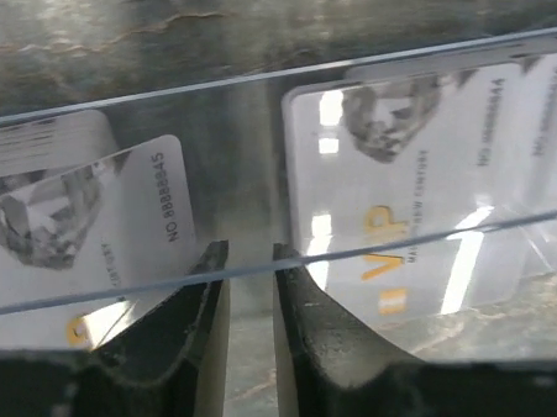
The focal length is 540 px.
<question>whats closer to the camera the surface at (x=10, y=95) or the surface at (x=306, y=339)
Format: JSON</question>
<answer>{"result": "surface at (x=306, y=339)"}</answer>
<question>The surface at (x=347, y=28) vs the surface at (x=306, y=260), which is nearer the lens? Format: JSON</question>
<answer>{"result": "surface at (x=347, y=28)"}</answer>
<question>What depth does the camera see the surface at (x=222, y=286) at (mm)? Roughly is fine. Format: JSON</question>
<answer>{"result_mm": 113}</answer>
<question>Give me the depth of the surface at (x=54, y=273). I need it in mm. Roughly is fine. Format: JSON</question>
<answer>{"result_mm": 118}</answer>
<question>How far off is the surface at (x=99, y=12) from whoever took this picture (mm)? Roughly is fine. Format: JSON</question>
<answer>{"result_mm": 112}</answer>
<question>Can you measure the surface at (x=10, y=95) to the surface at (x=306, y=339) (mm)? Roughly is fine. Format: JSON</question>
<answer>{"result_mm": 89}</answer>
